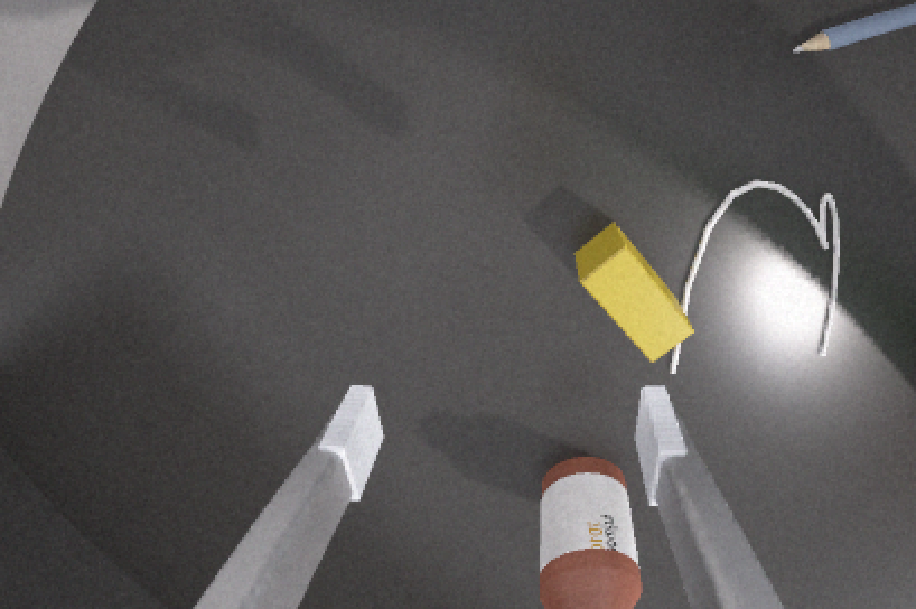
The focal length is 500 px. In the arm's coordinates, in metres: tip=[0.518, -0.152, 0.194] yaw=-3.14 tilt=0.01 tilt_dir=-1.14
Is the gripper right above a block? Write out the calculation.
Block: pixel (632, 292)
Where the gripper would land: (525, 248)
Gap right in the image ≈ 0.048 m
Gap up in the image ≈ -0.007 m
Image right, in the arm's axes = (cos(yaw), sin(yaw)) = (cos(-3.14), sin(-3.14)) = (-1.000, -0.002)
Image up, in the arm's axes = (-sin(yaw), cos(yaw)) = (0.002, -1.000)
Move = gap right * image right + gap up * image up = 0.048 * (-1.000, -0.002) + (-0.007) * (0.002, -1.000) = (-0.048, 0.007) m
Target = tip + move = (0.518, -0.152) + (-0.048, 0.007) = (0.470, -0.145) m
Distance to move = sqrt((-0.048)^2 + 0.007^2) = 0.049 m
Lined up (within 0.02 m)? 0.049 >= 0.02, so no
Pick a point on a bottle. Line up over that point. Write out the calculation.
Bottle: pixel (587, 558)
Where the gripper would land: (525, 248)
Gap right in the image ≈ 0.033 m
Gap up in the image ≈ -0.137 m
Image right, in the arm's axes = (cos(yaw), sin(yaw)) = (cos(-3.14), sin(-3.14)) = (-1.000, -0.002)
Image up, in the arm's axes = (-sin(yaw), cos(yaw)) = (0.002, -1.000)
Move = gap right * image right + gap up * image up = 0.033 * (-1.000, -0.002) + (-0.137) * (0.002, -1.000) = (-0.033, 0.137) m
Target = tip + move = (0.518, -0.152) + (-0.033, 0.137) = (0.485, -0.015) m
Distance to move = sqrt((-0.033)^2 + 0.137^2) = 0.141 m
Lined up to begin with (within 0.02 m)? 0.141 >= 0.02, so no
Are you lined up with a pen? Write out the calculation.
Pen: pixel (872, 25)
Where the gripper would land: (525, 248)
Gap right in the image ≈ 0.174 m
Gap up in the image ≈ 0.126 m
Image right, in the arm's axes = (cos(yaw), sin(yaw)) = (cos(-3.14), sin(-3.14)) = (-1.000, -0.002)
Image up, in the arm's axes = (-sin(yaw), cos(yaw)) = (0.002, -1.000)
Move = gap right * image right + gap up * image up = 0.174 * (-1.000, -0.002) + 0.126 * (0.002, -1.000) = (-0.174, -0.126) m
Target = tip + move = (0.518, -0.152) + (-0.174, -0.126) = (0.344, -0.278) m
Distance to move = sqrt((-0.174)^2 + (-0.126)^2) = 0.215 m
Lined up (within 0.02 m)? 0.215 >= 0.02, so no
